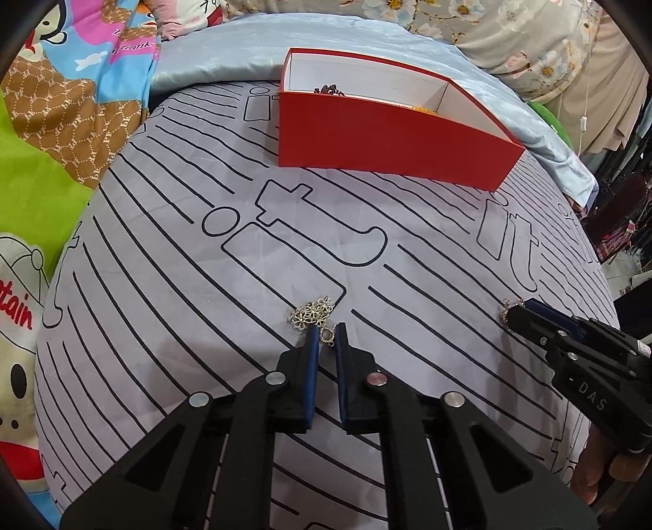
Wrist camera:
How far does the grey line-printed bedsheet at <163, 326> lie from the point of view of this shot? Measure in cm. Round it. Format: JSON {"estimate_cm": 11}
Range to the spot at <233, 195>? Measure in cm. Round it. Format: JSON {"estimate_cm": 17}
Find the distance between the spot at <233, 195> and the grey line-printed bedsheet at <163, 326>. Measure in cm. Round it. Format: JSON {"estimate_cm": 10}
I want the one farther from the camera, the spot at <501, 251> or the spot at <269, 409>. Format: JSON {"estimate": "spot at <501, 251>"}
